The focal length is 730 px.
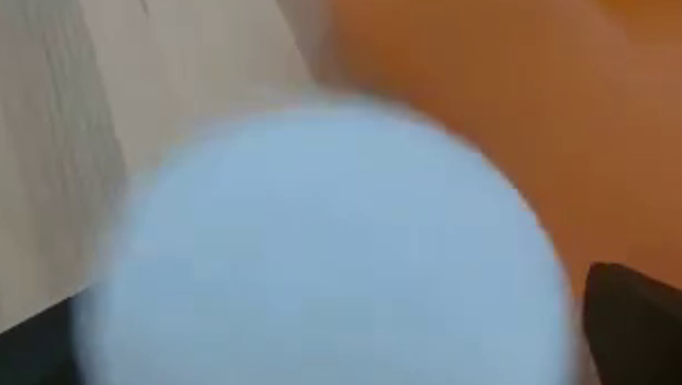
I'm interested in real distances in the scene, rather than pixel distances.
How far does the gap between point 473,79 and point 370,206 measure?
0.324 ft

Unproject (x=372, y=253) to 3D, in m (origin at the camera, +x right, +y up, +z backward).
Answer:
(0.003, -0.006, -0.071)

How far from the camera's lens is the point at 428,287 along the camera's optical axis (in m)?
0.070

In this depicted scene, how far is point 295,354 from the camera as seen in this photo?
0.067 metres

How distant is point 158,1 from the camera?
170 mm

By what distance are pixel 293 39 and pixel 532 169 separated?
61 mm

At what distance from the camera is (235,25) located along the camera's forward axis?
169 millimetres

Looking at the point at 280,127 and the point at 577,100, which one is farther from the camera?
the point at 577,100

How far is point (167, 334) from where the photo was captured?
0.067m

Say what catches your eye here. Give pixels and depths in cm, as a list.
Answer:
- white cap (336, 228): 7.1 cm

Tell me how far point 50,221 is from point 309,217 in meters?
0.090

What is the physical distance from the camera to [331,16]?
171 mm

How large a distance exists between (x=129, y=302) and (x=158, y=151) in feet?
0.287

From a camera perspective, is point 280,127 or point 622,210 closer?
point 280,127

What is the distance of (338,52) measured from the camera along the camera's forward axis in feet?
0.546

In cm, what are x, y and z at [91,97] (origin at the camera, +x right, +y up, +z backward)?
(-5.5, 2.1, -15.6)

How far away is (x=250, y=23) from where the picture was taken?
169 millimetres
